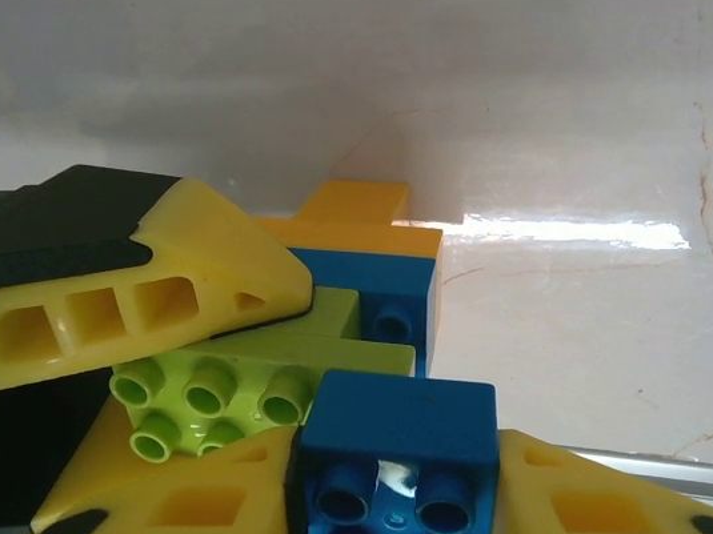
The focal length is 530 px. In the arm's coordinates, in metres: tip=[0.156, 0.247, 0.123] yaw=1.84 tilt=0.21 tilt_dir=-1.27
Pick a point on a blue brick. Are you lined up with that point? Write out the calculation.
Blue brick: pixel (397, 453)
Going straight down, the gripper lands at: (398, 454)
Error right in the image ≈ 0.002 m
Error up in the image ≈ 0.011 m
Image right, in the arm's axes = (cos(yaw), sin(yaw)) = (cos(1.84), sin(1.84)) = (-0.266, 0.964)
Image up, in the arm's axes = (-sin(yaw), cos(yaw)) = (-0.964, -0.266)
Move = error right * image right + error up * image up = 0.002 * (-0.266, 0.964) + 0.011 * (-0.964, -0.266) = (-0.011, -0.001) m
Goal = tip + move = (0.156, 0.247) + (-0.011, -0.001) = (0.145, 0.246) m
Length of the move = sqrt((-0.011)^2 + (-0.001)^2) = 0.011 m
Lined up (within 0.02 m)? 0.011 < 0.02, so yes
